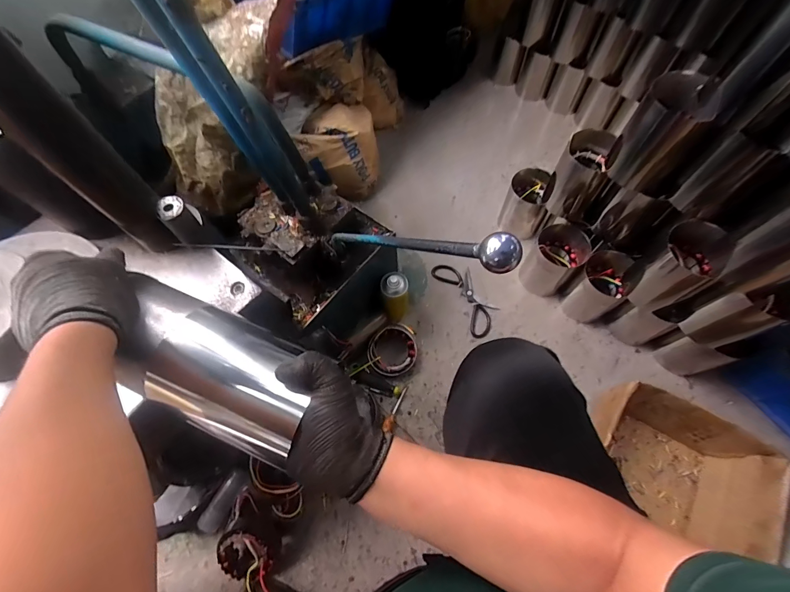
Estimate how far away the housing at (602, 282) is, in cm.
88.1
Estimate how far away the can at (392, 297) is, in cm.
86.9
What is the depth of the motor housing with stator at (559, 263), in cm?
91.9
